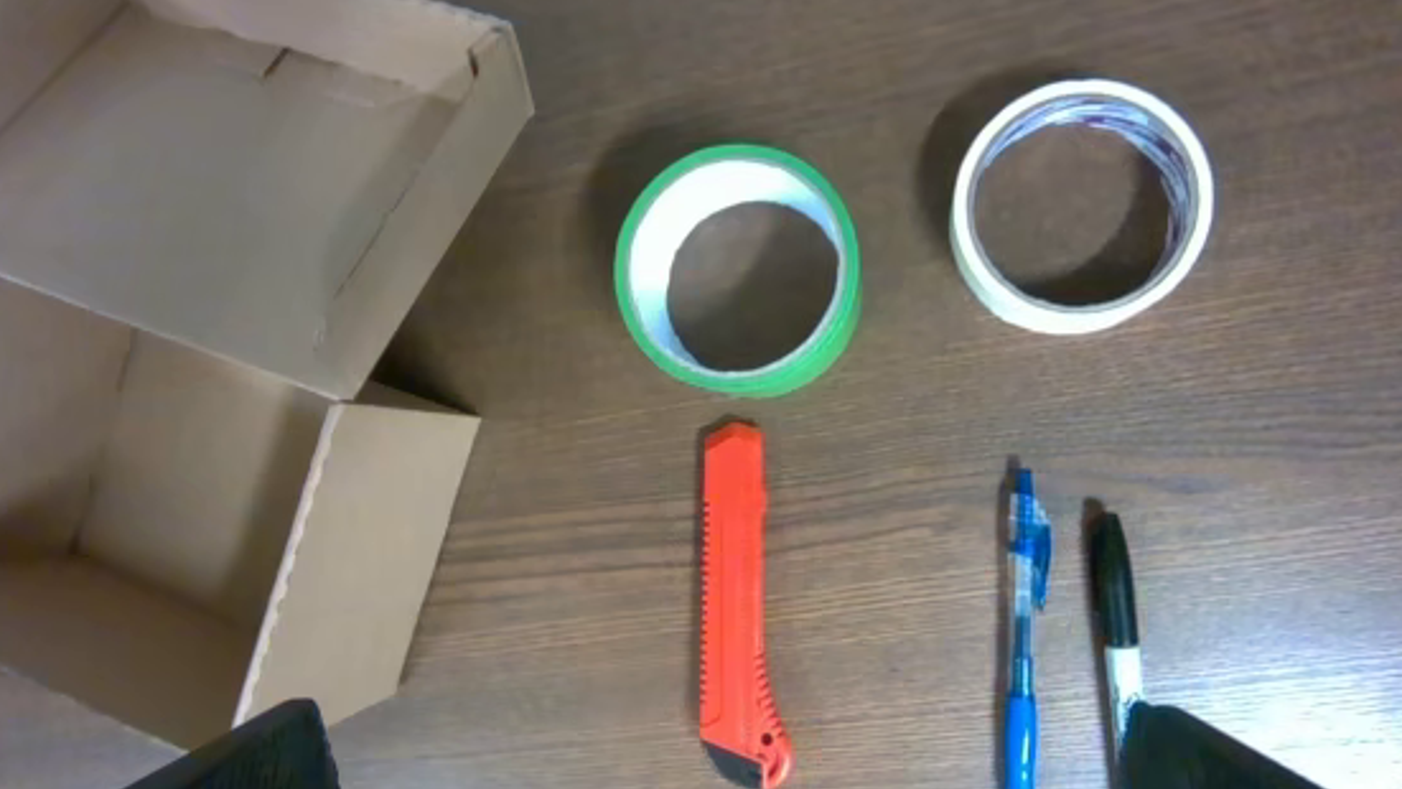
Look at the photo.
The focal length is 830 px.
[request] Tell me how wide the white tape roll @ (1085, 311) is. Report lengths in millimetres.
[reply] 92 millimetres
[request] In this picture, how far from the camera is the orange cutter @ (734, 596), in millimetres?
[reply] 339 millimetres
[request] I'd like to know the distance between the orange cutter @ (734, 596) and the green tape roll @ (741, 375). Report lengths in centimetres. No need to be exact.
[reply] 10 centimetres
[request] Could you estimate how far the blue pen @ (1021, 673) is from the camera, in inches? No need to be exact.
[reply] 13 inches
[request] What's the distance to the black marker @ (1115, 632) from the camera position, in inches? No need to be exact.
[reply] 12 inches
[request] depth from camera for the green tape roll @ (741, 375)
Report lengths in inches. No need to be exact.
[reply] 12 inches
